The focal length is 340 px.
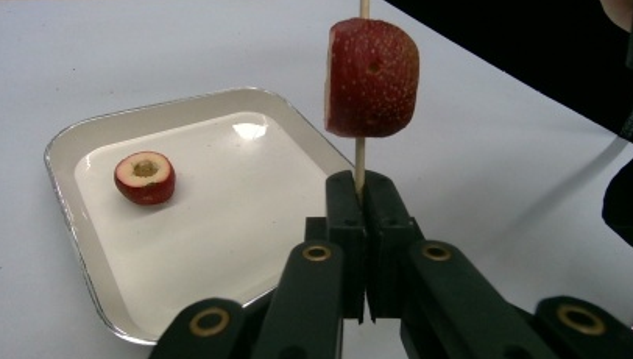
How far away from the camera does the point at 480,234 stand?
0.22 m

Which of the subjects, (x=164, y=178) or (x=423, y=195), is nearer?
(x=164, y=178)

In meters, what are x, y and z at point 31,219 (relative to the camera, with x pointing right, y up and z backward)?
(-0.144, -0.020, -0.170)

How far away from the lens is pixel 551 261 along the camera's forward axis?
0.22 meters

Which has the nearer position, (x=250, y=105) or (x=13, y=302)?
(x=13, y=302)

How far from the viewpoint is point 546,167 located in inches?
11.69

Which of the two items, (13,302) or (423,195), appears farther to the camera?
(423,195)

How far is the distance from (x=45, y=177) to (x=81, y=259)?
0.08 m

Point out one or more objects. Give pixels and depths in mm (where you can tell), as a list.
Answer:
- thin stick [360,169]
- tray [67,136]: 191 mm

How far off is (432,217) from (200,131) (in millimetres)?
170

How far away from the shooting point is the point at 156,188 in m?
0.18

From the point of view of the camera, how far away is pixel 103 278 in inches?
5.94

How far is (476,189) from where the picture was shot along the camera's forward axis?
0.839ft

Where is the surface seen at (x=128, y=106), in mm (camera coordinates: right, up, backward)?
(-136, 52, -244)

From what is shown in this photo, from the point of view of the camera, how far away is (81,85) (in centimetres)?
25.1

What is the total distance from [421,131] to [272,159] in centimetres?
14.4

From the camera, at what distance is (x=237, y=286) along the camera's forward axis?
165mm

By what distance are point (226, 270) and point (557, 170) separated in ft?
0.96
